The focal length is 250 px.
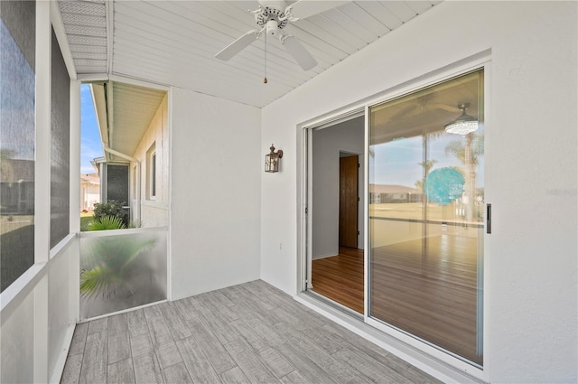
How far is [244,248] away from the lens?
3684 mm

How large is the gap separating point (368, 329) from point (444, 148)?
1676 millimetres

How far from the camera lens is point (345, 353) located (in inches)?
81.1

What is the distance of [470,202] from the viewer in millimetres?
1726

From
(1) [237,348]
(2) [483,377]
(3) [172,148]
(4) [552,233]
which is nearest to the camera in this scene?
(4) [552,233]

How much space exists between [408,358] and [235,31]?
293 centimetres

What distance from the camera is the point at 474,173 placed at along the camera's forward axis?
1699 millimetres

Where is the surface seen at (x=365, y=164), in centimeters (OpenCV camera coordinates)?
(75, -27, 248)

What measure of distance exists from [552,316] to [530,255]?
0.32 metres

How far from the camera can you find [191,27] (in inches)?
79.5

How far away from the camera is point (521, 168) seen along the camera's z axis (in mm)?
1462

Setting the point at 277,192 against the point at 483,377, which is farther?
the point at 277,192

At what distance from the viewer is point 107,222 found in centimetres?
284

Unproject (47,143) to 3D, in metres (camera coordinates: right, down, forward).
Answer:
(-1.51, -0.31, 1.59)

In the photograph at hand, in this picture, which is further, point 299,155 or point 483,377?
point 299,155

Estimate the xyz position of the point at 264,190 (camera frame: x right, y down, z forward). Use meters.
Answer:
(-0.37, -0.03, 3.79)

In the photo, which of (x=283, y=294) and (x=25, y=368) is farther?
(x=283, y=294)

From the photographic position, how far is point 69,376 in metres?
1.82

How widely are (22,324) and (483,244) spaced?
108 inches

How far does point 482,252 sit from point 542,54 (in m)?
1.19

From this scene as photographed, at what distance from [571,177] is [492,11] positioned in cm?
110

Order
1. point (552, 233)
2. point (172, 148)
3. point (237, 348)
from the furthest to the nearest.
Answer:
1. point (172, 148)
2. point (237, 348)
3. point (552, 233)

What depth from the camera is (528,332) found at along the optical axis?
1.43 metres
